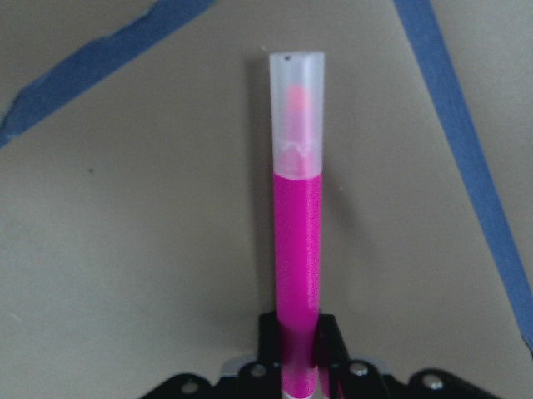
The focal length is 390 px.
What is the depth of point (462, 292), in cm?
15.9
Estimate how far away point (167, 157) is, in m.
0.125
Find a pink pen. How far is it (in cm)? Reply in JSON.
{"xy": [296, 72], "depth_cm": 10.5}
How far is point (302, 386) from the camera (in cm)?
14.5
